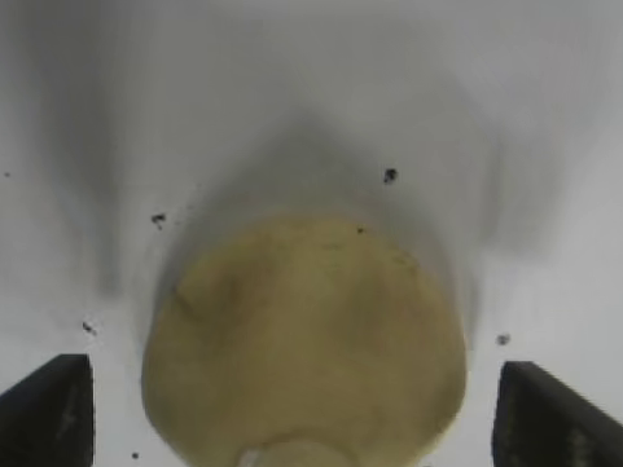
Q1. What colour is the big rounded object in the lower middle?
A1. Dull yellow-tan

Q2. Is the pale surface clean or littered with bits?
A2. Littered with small bits

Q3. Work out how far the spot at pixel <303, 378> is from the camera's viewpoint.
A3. 0.106 metres

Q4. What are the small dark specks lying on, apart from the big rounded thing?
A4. They're on the pale surface around the rounded thing.

